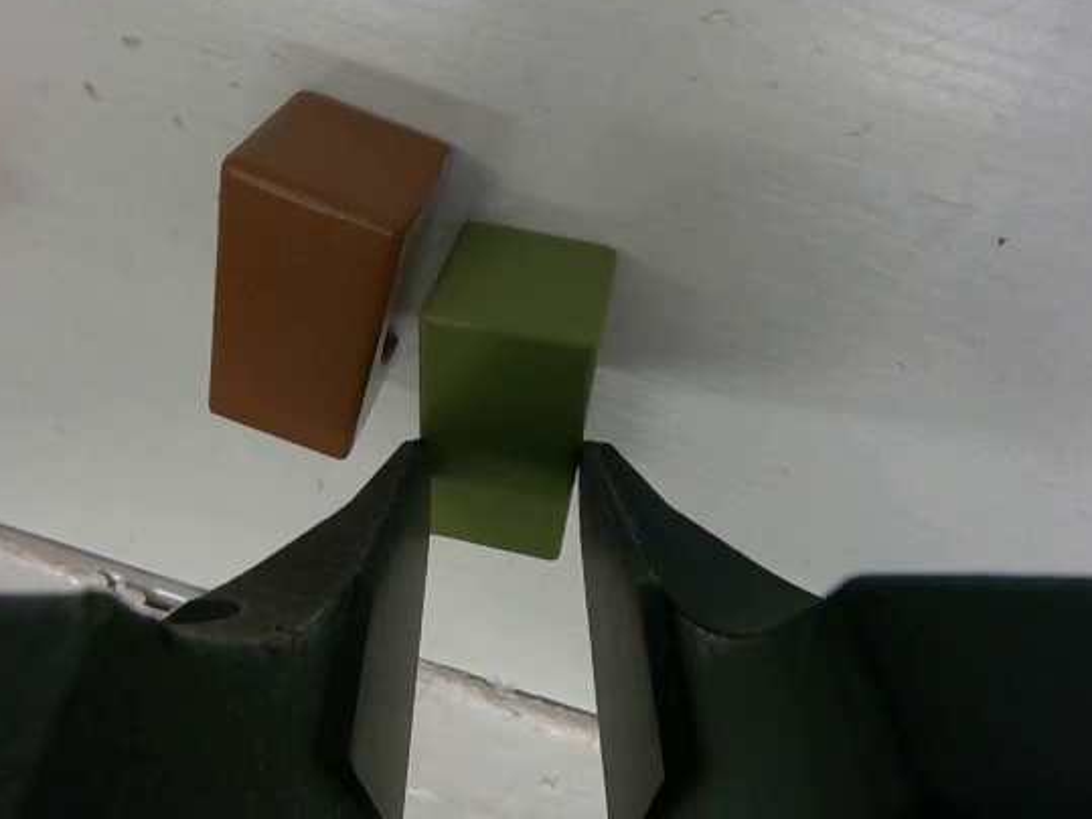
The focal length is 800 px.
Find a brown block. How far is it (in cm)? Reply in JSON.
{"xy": [317, 270], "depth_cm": 13.0}
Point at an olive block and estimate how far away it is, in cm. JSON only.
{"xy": [513, 355], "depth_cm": 12.9}
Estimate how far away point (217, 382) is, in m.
0.152
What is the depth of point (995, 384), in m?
0.150
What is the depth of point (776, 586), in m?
0.079
